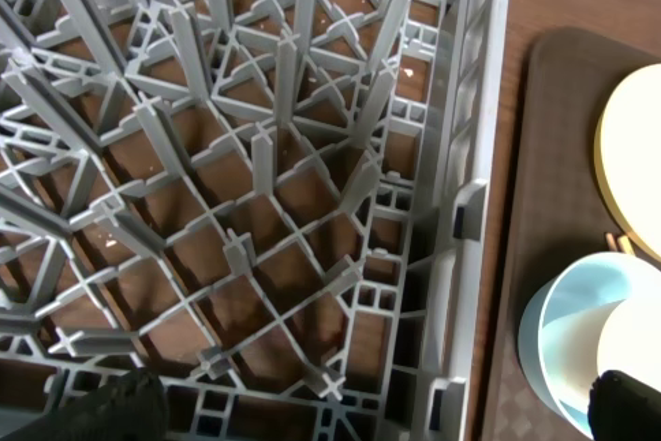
in this photo, which way does the light blue bowl located at x=608, y=277 have to slide to end up at the dish rack located at x=122, y=74: right or left? Format: JSON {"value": "left"}
quick one: in the image, would the dish rack located at x=122, y=74 go down or up to get to the light blue bowl located at x=608, y=277? Format: JSON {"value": "down"}
Is the gripper's fingertip position short of the dish rack located at x=122, y=74 after moving 22 in forward? Format: JSON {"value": false}
